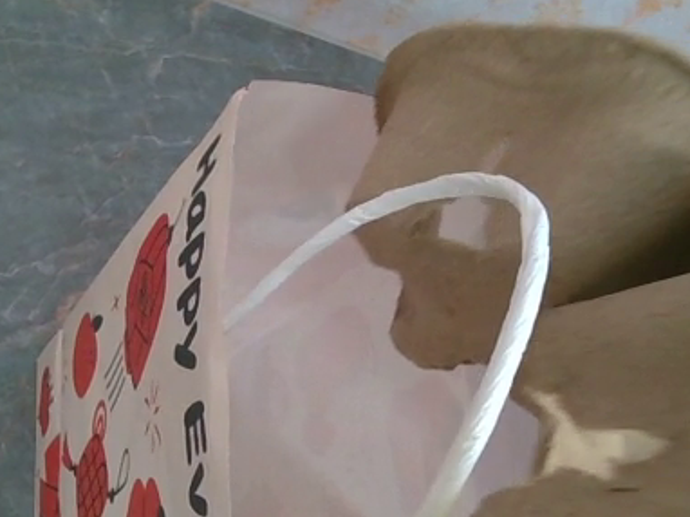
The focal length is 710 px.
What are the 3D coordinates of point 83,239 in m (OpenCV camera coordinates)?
(-0.161, -0.012, 0.430)

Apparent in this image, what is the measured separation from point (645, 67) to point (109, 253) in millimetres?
360

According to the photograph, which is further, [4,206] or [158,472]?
[4,206]

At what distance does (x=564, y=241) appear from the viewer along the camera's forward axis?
0.481 feet

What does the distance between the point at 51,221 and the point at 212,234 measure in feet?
0.923

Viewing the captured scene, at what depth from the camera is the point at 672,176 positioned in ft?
0.463

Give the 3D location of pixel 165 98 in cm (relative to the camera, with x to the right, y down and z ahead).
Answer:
(-12.9, -11.4, 51.0)

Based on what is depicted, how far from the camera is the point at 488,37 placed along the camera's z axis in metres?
0.150

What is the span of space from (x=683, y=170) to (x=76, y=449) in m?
0.252

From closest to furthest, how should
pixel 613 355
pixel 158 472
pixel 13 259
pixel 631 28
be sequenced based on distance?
pixel 613 355 → pixel 158 472 → pixel 13 259 → pixel 631 28

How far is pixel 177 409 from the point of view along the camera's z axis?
18.5 cm

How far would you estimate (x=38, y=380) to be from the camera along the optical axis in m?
0.378

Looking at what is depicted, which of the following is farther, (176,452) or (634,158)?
(176,452)

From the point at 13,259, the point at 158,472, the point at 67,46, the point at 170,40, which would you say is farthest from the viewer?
the point at 170,40

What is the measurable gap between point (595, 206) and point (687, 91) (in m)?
0.026

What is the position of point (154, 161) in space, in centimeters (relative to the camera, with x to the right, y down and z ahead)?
(-13.0, -6.6, 48.2)

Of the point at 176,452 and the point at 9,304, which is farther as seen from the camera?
the point at 9,304

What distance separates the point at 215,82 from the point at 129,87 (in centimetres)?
7.3

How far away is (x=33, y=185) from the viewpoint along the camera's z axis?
1.393 ft

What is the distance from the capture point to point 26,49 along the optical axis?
0.460 meters

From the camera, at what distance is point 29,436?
365 mm

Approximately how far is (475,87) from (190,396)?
0.100m

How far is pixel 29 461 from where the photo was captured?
0.360m
